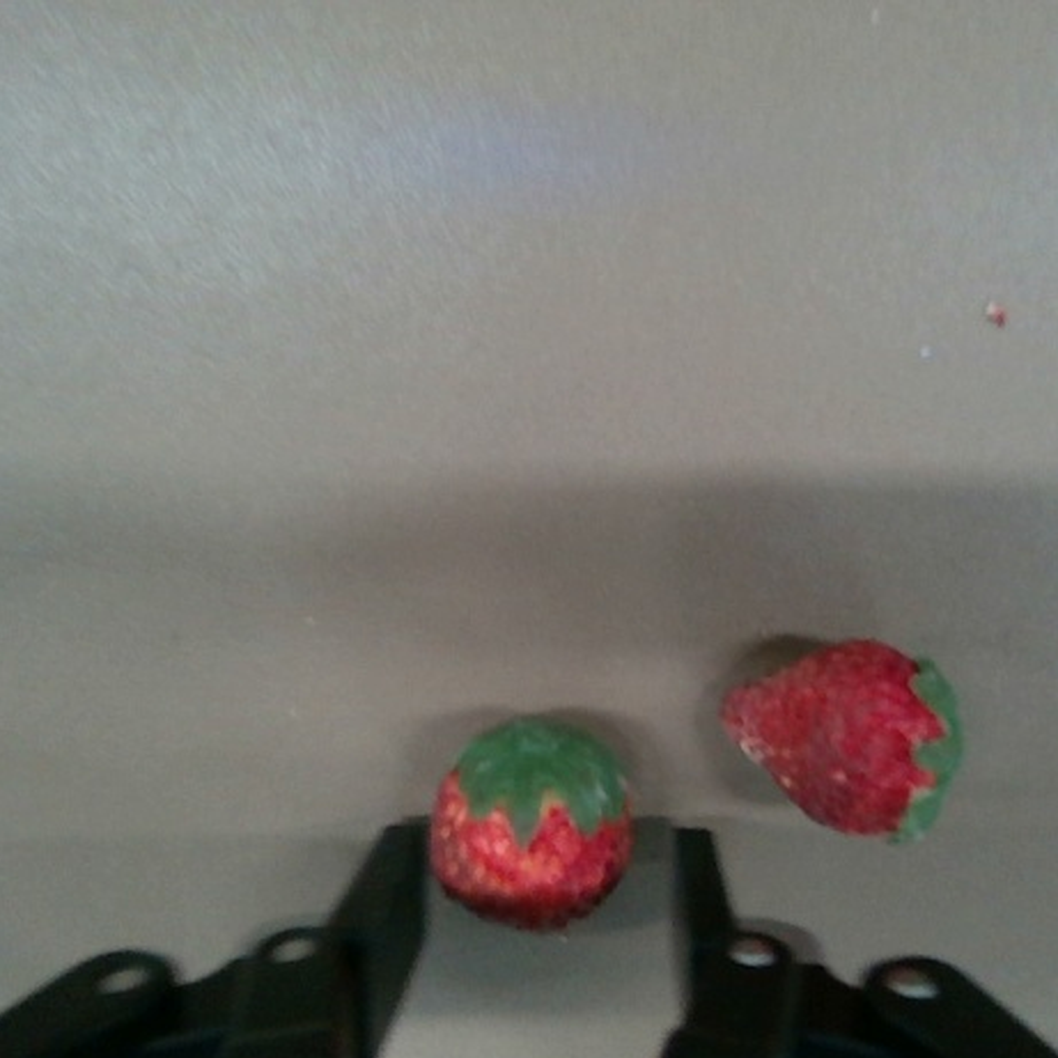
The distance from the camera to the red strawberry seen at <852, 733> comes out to 5.1 inches.
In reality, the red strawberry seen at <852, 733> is 1.4 inches wide.
